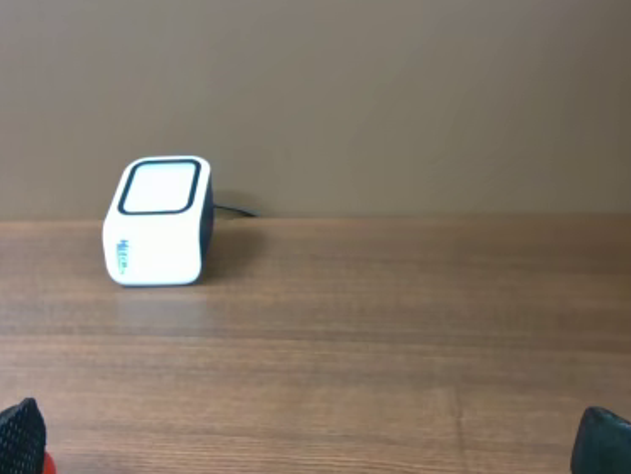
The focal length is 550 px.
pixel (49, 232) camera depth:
63 cm.
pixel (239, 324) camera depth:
45 cm.
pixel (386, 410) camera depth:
35 cm.
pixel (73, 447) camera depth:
34 cm.
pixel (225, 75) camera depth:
57 cm.
